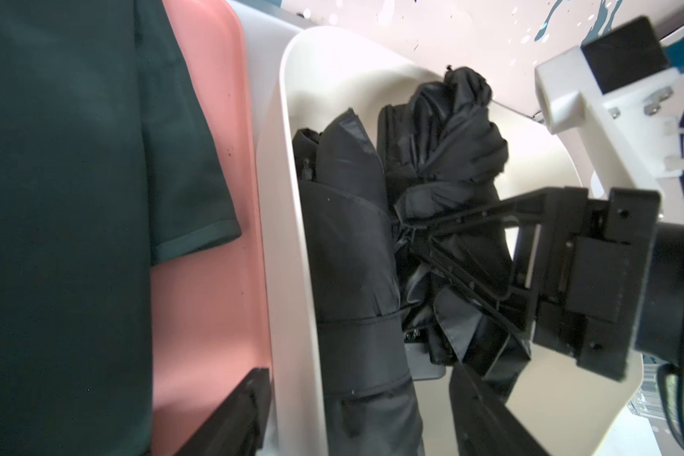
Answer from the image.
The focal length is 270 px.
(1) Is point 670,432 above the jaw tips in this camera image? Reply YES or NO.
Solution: NO.
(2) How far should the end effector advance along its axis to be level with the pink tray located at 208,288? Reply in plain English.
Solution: 2.0 inches more.
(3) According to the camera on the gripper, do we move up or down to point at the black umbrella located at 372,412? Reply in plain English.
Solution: Direction: down.
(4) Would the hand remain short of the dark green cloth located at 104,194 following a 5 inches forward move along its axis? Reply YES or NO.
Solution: NO.
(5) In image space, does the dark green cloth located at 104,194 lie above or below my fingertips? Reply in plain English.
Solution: The dark green cloth located at 104,194 appears above the fingertips in the picture.
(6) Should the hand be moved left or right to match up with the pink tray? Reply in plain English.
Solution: For the pink tray, it's left.
